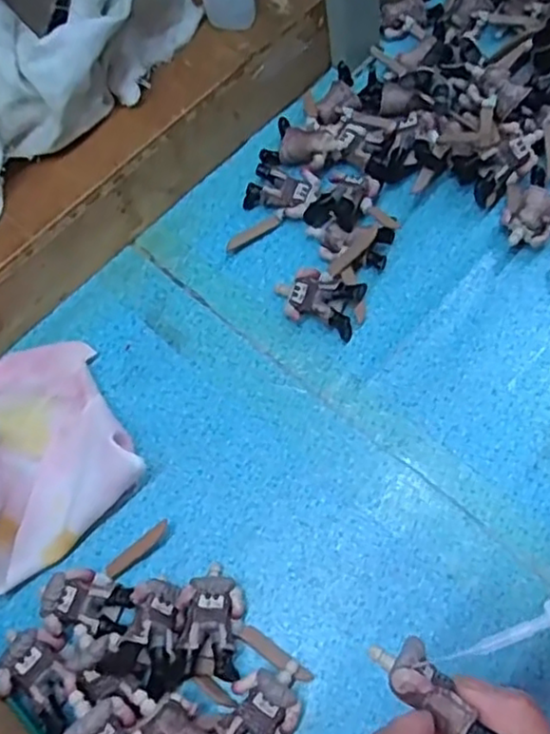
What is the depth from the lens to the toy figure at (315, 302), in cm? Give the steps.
Opposite edges: (274, 288), (364, 316)
Actual span across the line of sight ≈ 6.2 cm
Apparent span = √((364 − 274)² + (316 − 288)²) = 94 px
Focal length ≈ 650 px
Depth = focal length × actual span ÷ apparent span = 650 × 6.2 ÷ 94 = 42.9 cm
